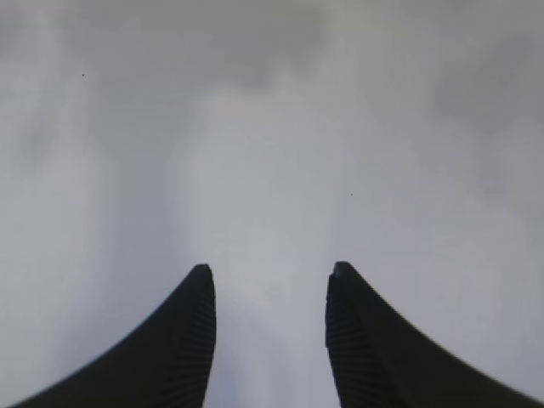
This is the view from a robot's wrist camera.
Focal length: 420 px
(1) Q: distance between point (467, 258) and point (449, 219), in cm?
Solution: 3.4 centimeters
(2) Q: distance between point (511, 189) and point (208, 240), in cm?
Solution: 22.2 centimeters
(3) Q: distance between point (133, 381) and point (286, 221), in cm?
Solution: 23.1 centimeters
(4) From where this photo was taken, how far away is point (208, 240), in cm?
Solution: 29.3 centimeters
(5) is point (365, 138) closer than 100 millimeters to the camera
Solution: no
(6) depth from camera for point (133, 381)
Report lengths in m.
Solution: 0.066 meters
